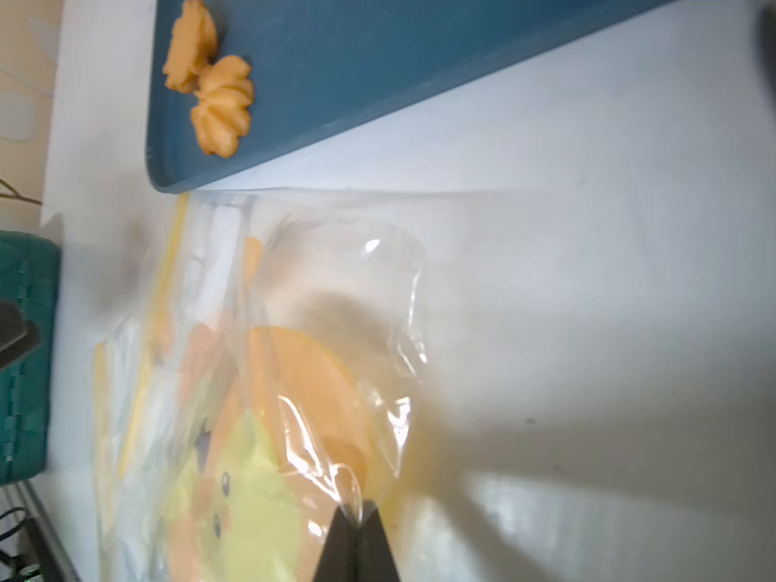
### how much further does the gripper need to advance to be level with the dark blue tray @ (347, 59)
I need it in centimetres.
9.5 centimetres

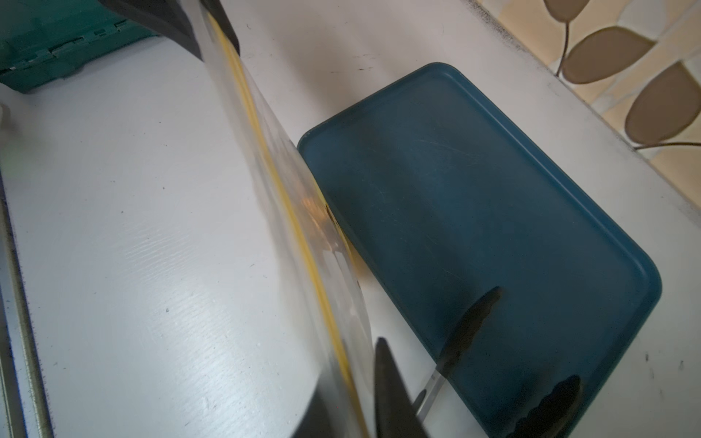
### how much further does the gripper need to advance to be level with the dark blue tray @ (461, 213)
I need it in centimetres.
19.9 centimetres

